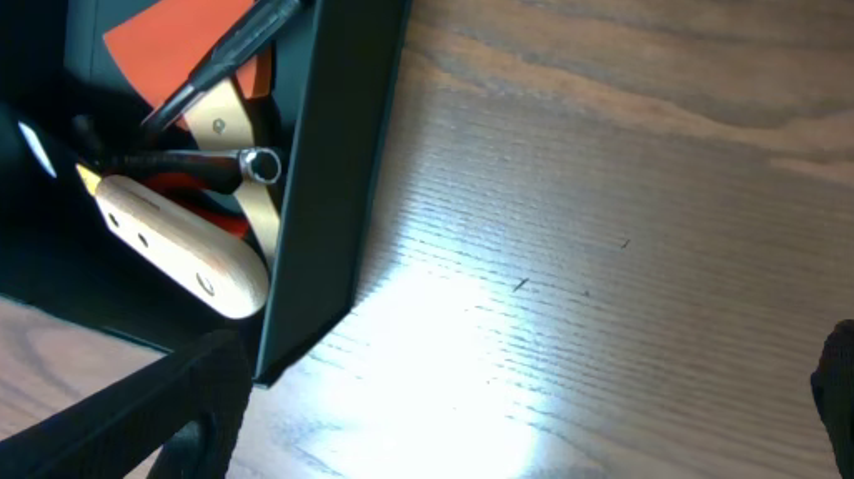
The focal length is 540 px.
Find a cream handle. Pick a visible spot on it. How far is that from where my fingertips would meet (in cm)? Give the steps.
Where the fingertips would meet: at (498, 375), depth ≈ 9.5 cm
Cream handle: at (207, 260), depth ≈ 21.4 cm
Ahead = object depth - fingertip depth = 21.4 - 9.5 = 11.9 cm
Right of the fingertips ≈ -11.6 cm
Down from the fingertips ≈ -0.2 cm
Straight-line distance = √(ahead² + right² + down²) = √(11.9² + (-11.6)² + (-0.2)²) = 16.6 cm
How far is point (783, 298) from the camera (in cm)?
26.0
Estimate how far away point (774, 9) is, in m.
0.242
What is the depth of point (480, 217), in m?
0.281
